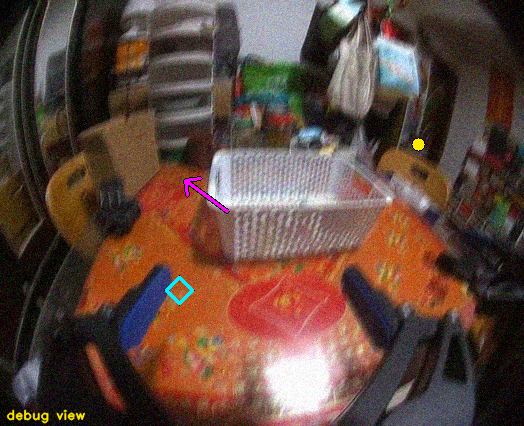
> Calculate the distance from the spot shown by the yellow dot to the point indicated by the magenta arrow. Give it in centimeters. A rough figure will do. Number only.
234
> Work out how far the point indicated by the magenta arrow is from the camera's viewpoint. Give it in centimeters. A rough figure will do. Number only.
55
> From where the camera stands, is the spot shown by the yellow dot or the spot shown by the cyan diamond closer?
spot shown by the cyan diamond
